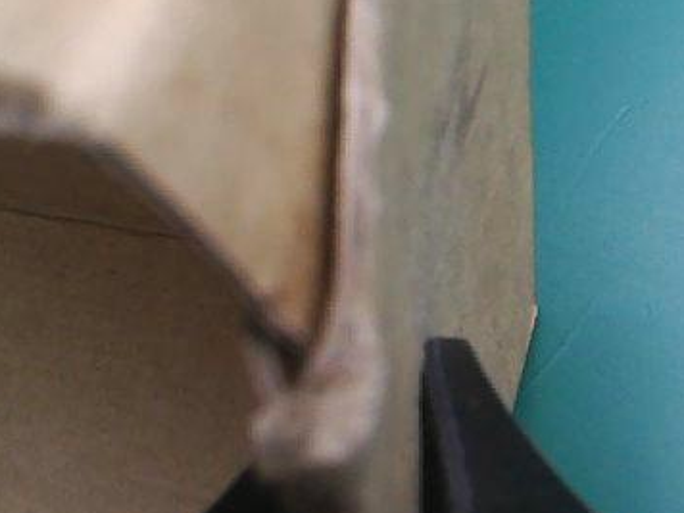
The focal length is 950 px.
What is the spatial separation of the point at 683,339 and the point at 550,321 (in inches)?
1.25

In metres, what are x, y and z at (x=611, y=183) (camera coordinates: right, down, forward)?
(0.070, -0.019, 0.244)

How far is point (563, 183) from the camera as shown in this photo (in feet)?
0.818

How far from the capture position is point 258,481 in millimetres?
87

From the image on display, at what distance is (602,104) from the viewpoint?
0.252 m

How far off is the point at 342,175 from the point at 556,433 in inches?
6.55

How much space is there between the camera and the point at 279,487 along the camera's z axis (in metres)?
0.083

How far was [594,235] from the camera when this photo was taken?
24.2 cm

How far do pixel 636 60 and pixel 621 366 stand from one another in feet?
0.273

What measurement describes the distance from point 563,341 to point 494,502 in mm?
160

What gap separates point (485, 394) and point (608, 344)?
0.140 metres

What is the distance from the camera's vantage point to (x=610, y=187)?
24.4cm

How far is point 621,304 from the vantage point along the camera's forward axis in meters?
0.235

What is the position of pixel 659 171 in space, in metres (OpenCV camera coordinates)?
(0.082, -0.022, 0.241)

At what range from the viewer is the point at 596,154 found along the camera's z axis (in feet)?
0.814

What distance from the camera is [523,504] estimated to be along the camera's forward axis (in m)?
0.083

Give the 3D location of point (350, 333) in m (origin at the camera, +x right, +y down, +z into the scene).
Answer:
(0.001, 0.006, 0.081)
